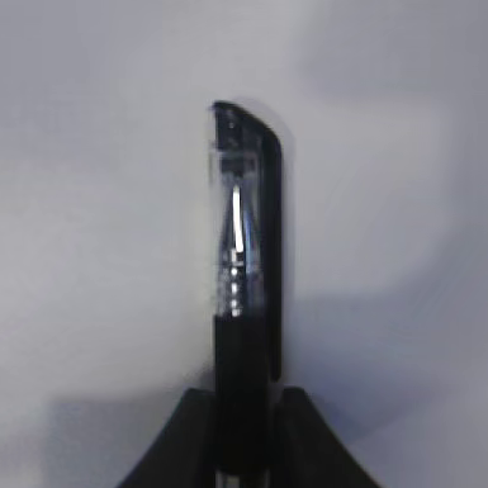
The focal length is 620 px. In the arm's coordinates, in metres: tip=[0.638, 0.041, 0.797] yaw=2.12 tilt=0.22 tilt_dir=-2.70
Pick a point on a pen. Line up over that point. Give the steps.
Pen: at (246, 303)
Going straight down, the gripper lands at: (239, 408)
Gap right in the picture ≈ 0.001 m
Gap up in the picture ≈ 0.023 m
Picture right, in the arm's axes = (cos(yaw), sin(yaw)) = (cos(2.12), sin(2.12)) = (-0.522, 0.853)
Picture up, in the arm's axes = (-sin(yaw), cos(yaw)) = (-0.853, -0.522)
Move = gap right · picture right + gap up · picture up = 0.001 · (-0.522, 0.853) + 0.023 · (-0.853, -0.522) = (-0.020, -0.011) m
New position = tip + move = (0.638, 0.041) + (-0.020, -0.011) = (0.618, 0.030) m
Distance to move = √((-0.020)² + (-0.011)²) = 0.023 m
Lined up before moving (within 0.02 m)? 0.023 ≥ 0.02, so no
